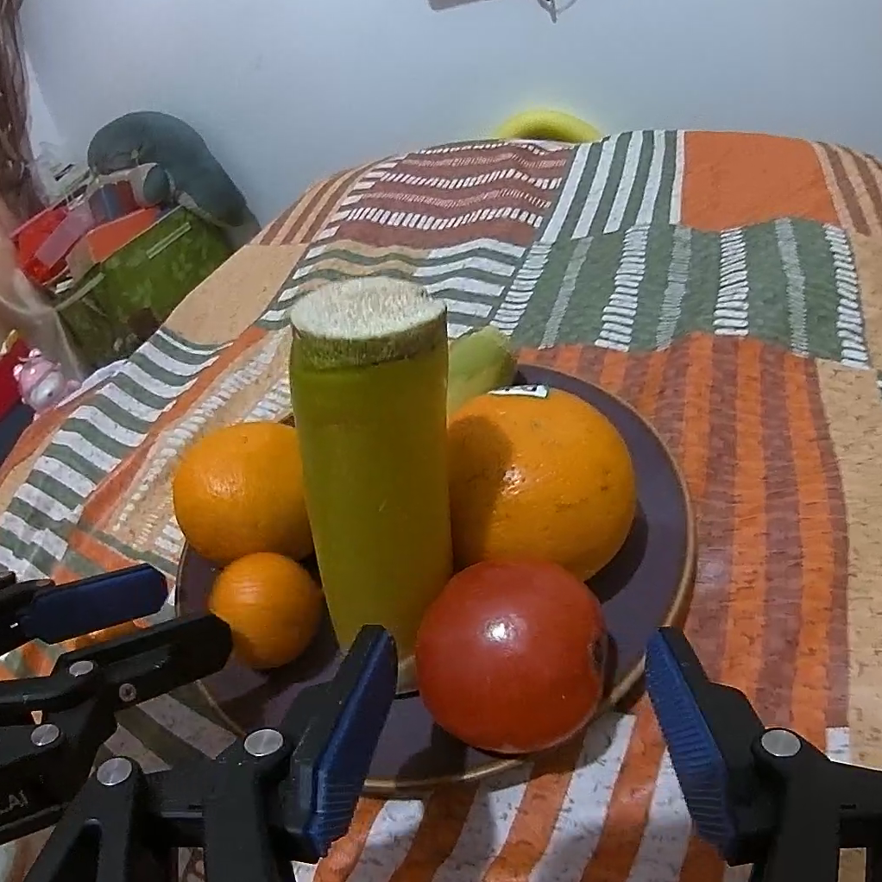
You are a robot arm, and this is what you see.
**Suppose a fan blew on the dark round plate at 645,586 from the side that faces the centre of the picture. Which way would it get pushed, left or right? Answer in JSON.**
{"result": "right"}

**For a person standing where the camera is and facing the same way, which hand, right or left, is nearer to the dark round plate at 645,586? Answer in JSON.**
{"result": "right"}

